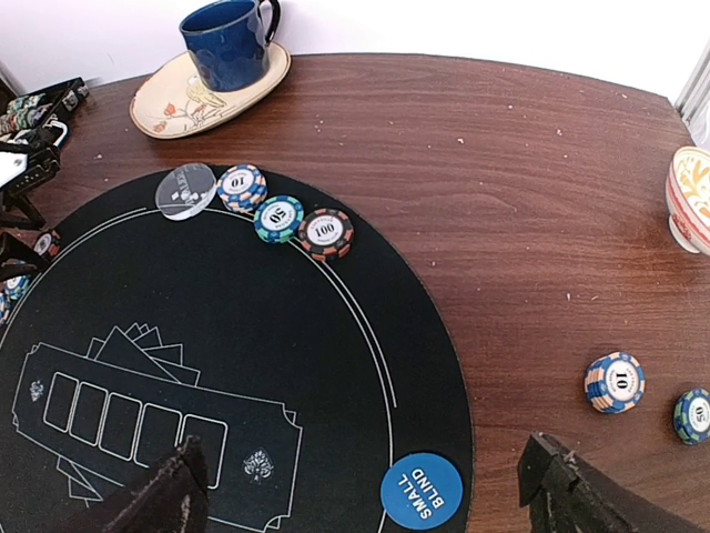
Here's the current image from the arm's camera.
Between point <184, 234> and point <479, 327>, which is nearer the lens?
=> point <479, 327>
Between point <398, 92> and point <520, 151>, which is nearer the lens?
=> point <520, 151>
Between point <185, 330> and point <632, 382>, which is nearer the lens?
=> point <632, 382>
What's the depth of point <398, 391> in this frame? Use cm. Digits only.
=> 22.7
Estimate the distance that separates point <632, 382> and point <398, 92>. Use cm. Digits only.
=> 34.7
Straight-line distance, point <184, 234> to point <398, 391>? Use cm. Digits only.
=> 21.4
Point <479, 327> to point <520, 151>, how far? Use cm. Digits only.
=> 18.3
